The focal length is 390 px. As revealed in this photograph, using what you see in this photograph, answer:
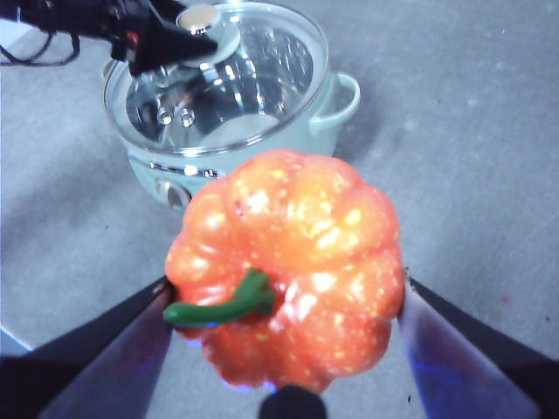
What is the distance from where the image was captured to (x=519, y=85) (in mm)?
529

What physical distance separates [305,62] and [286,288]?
1.247ft

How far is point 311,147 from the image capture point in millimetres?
410

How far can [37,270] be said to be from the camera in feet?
1.57

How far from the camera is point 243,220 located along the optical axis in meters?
0.11

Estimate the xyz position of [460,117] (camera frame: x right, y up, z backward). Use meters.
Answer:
(0.226, 0.118, -0.514)

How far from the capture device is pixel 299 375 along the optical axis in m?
0.10

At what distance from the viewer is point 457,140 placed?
494mm

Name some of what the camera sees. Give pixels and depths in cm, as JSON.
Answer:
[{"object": "lid", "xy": [226, 79], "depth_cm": 52.1}, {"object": "pot", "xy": [323, 113], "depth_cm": 39.2}, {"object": "orange pumpkin", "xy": [297, 262], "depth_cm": 10.6}]

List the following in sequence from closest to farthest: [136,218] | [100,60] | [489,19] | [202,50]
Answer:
1. [202,50]
2. [136,218]
3. [489,19]
4. [100,60]

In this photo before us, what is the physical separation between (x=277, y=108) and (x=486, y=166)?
0.27m

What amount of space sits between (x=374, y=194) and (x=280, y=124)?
0.858ft

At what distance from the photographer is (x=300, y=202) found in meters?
0.10

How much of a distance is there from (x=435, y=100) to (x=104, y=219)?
466mm

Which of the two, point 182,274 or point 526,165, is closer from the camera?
point 182,274

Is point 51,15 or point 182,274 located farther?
point 51,15

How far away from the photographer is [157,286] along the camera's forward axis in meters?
0.11

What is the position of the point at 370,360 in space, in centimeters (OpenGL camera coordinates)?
(1.7, -3.1, -8.1)
